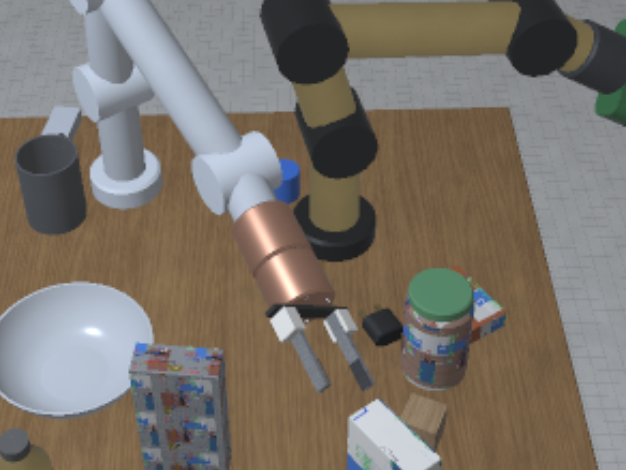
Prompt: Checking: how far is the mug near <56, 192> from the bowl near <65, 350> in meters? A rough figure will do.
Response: 0.2 m

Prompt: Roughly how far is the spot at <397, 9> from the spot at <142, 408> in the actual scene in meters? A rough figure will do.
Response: 0.5 m

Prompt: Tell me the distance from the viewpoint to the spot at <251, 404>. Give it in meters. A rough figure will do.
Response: 1.4 m

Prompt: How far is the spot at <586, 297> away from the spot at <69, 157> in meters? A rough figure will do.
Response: 1.4 m

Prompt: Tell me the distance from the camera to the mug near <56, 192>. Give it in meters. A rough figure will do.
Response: 1.5 m

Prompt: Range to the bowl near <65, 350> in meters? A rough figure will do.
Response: 1.4 m

